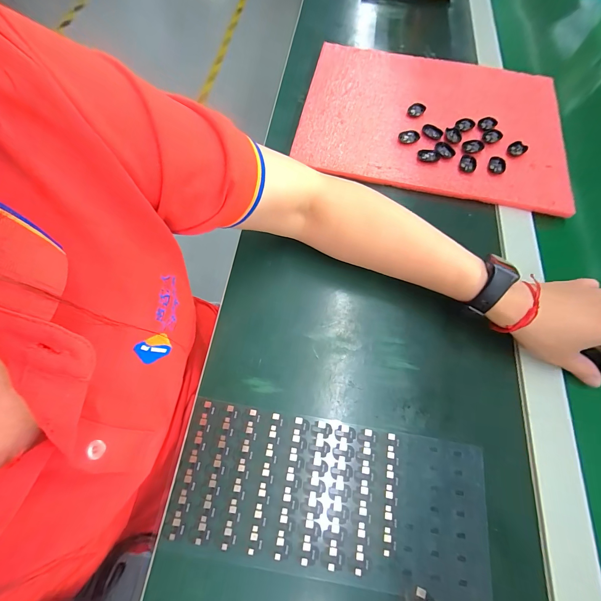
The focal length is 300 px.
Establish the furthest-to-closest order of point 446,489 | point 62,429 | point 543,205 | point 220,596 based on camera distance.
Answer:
point 543,205, point 446,489, point 220,596, point 62,429

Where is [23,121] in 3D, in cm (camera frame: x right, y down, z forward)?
(-12.5, -8.1, 13.6)

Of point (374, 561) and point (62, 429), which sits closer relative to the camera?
point (62, 429)

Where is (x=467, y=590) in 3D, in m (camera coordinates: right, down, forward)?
(0.126, 0.219, 0.226)

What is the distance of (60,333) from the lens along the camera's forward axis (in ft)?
0.475

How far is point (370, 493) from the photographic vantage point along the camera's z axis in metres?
0.249

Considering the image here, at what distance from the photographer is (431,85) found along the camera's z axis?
0.429 m

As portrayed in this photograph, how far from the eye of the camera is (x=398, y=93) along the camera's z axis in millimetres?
427

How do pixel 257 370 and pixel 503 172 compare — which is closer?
pixel 257 370

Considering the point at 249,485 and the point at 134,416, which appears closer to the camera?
the point at 134,416

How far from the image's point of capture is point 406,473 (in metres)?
0.255

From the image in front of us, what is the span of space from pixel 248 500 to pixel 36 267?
0.726 feet

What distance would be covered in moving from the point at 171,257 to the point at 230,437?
0.160 m

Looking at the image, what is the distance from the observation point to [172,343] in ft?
0.795

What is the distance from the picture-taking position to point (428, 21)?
0.598m

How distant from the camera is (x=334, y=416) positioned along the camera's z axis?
270 mm

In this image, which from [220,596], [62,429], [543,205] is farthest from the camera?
[543,205]

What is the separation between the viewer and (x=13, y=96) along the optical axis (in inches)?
5.20

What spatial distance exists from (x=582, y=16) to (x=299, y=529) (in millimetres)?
1276

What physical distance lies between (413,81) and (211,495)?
56.6cm

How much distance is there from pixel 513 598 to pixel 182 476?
0.270 meters

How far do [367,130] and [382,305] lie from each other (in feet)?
0.823

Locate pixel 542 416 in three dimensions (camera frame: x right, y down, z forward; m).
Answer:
(0.219, 0.105, 0.271)
